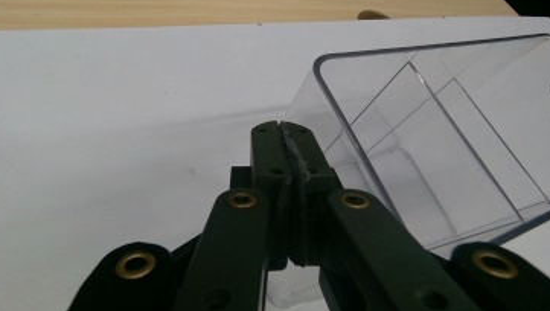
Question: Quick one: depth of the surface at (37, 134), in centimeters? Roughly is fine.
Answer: Approximately 16 centimeters.

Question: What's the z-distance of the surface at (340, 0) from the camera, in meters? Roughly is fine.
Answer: 0.34 meters.

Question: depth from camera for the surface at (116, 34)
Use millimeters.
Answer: I'd say 204 millimeters.

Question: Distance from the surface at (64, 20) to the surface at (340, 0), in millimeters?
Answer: Best guess: 252 millimeters.

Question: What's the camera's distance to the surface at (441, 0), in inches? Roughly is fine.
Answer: Depth: 16 inches.

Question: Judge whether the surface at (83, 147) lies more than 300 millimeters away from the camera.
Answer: No

